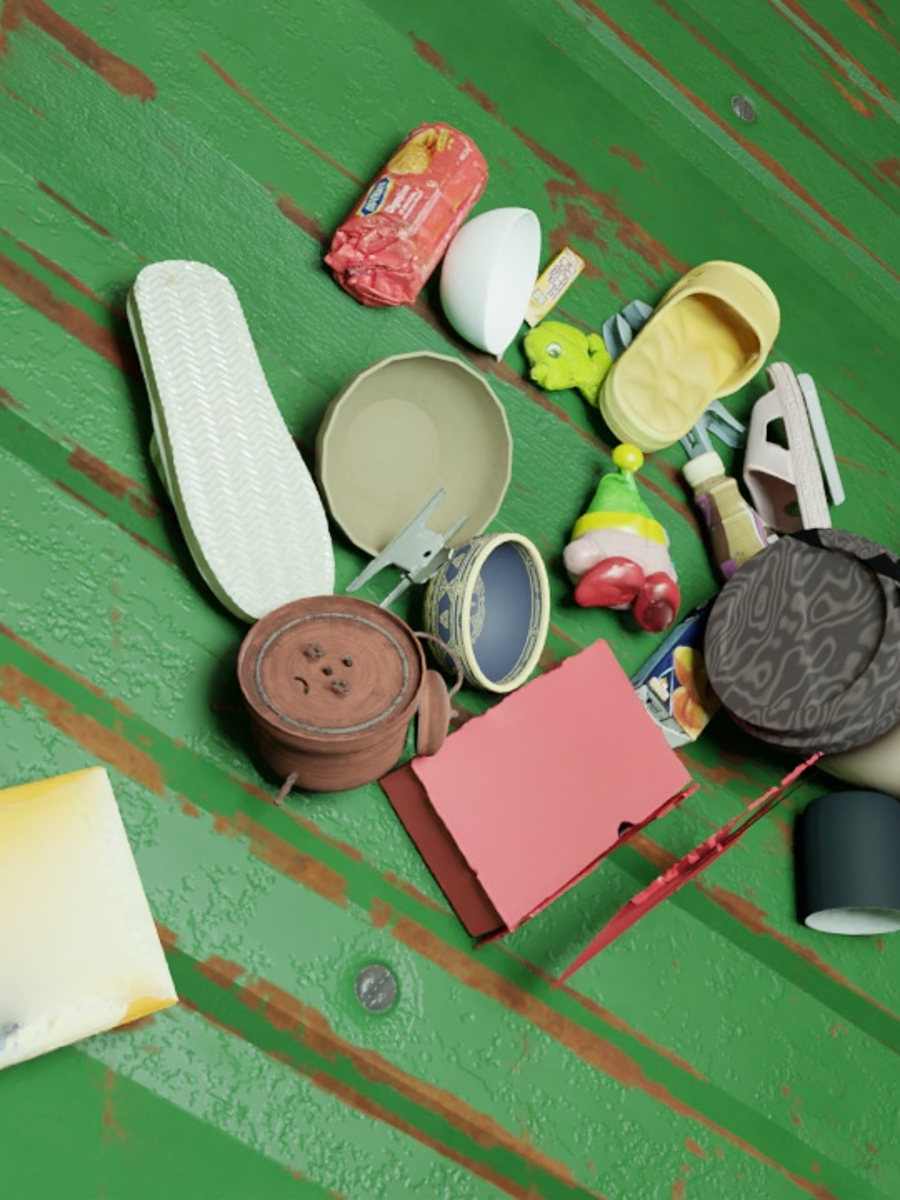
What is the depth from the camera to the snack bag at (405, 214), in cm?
119.7
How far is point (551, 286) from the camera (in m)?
1.286
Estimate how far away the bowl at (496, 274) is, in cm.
120.8
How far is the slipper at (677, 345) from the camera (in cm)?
129.2
